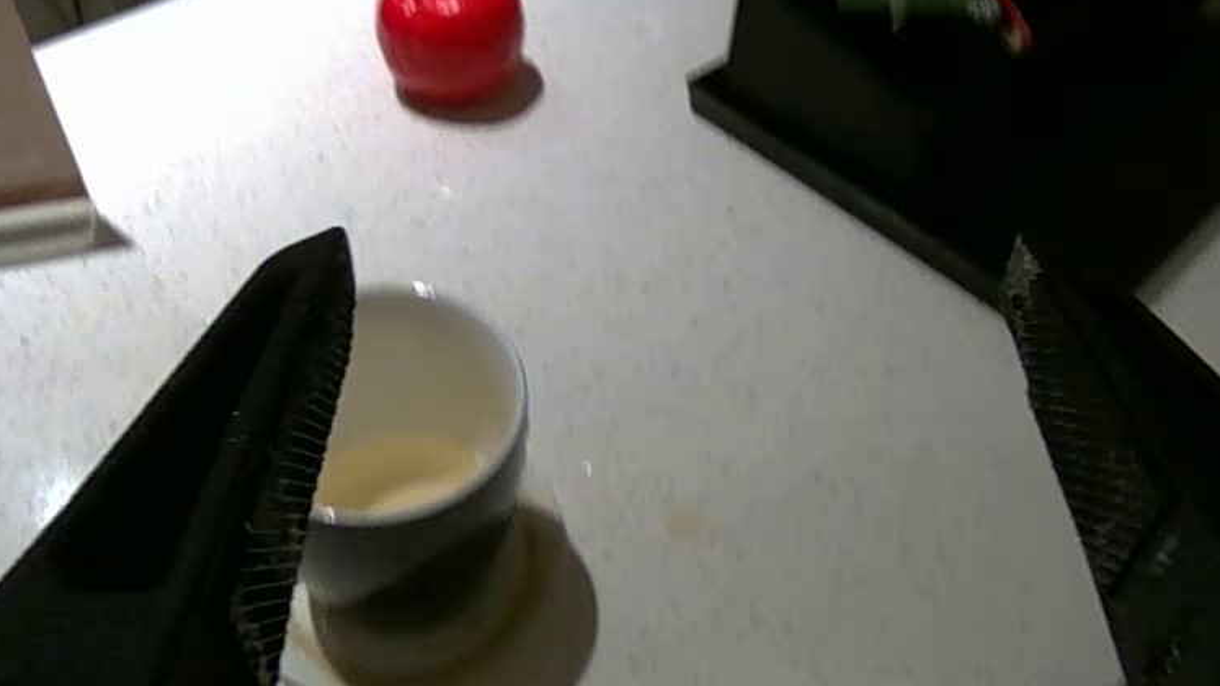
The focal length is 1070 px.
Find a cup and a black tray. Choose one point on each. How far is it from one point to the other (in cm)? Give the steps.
Cup: pixel (430, 423), depth: about 39.0 cm
Black tray: pixel (1075, 146), depth: about 55.9 cm
Difference across the image: about 33.7 cm
Depth difference = 55.9 - 39.0 = 16.9 cm
Straight-line distance = sqrt(difference across the image^2 + depth difference^2) = sqrt(33.7^2 + 16.9^2) = 37.7 cm
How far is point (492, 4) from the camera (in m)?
0.541
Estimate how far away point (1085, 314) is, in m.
0.110
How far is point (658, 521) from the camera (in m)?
0.414
